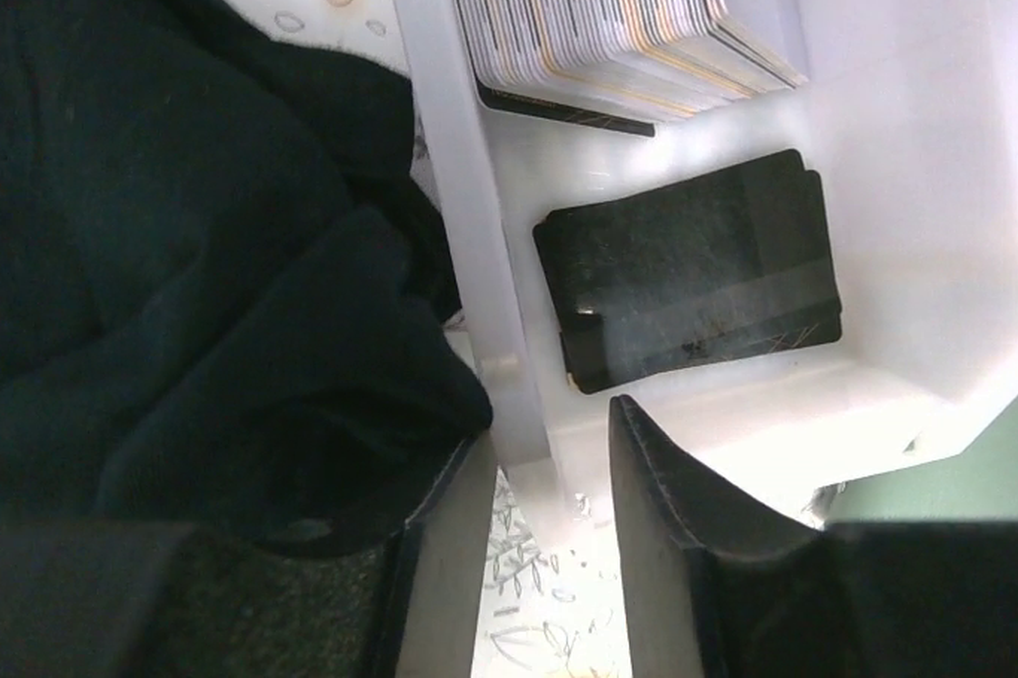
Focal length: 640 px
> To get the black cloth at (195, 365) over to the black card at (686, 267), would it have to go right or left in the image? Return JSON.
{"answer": "right"}
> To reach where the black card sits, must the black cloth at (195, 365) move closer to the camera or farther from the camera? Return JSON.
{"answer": "farther"}
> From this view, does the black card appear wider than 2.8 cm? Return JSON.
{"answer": true}
